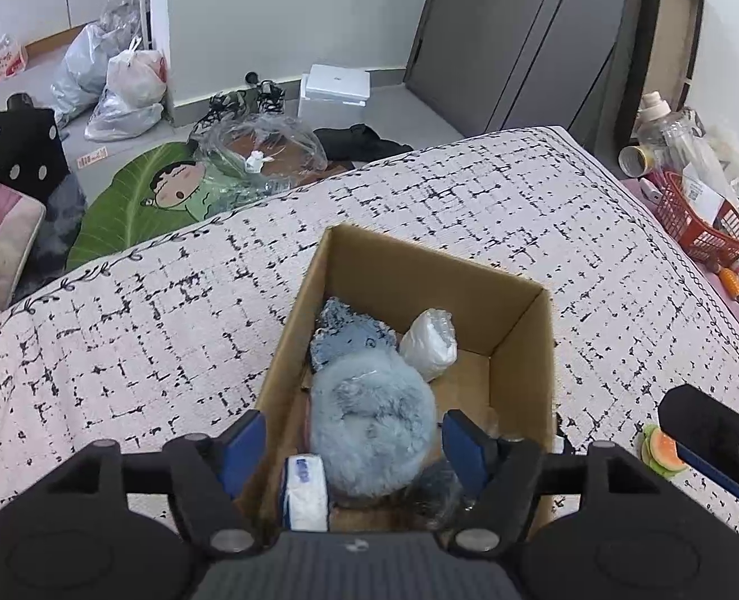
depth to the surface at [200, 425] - 25.5 cm
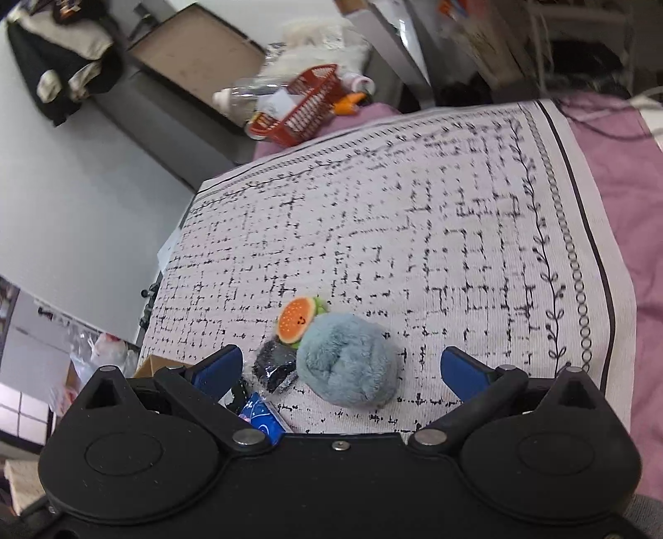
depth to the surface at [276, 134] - 52.4 cm
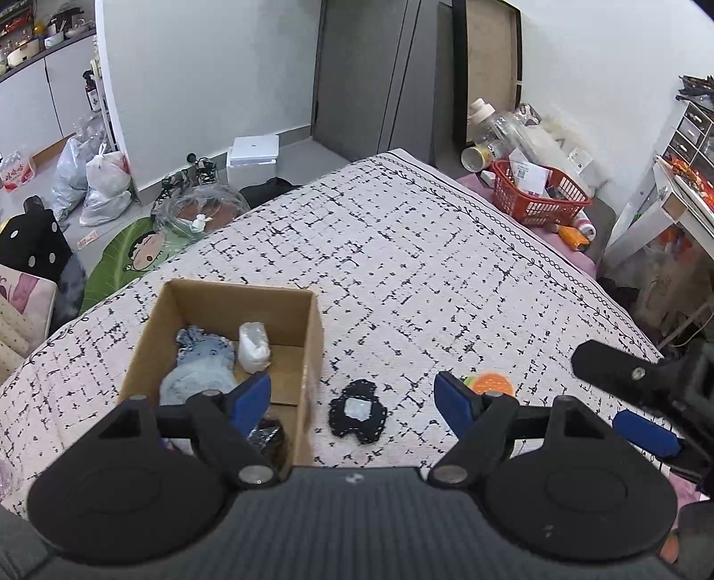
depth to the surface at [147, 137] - 93.6 cm
